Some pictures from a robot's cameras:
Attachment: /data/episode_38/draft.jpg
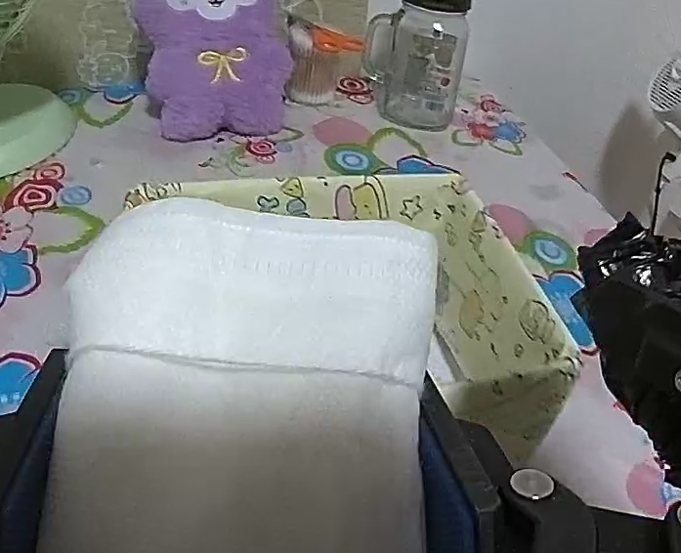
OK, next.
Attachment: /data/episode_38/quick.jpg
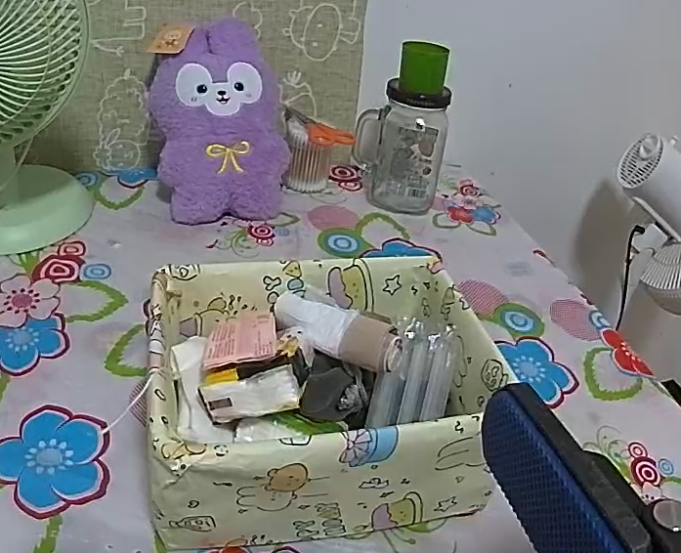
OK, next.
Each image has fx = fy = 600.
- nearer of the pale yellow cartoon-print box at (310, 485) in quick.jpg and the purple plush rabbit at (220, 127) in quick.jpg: pale yellow cartoon-print box
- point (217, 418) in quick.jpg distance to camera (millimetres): 303
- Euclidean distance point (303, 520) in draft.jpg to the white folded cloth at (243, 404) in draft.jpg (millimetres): 21
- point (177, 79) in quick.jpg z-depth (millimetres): 580
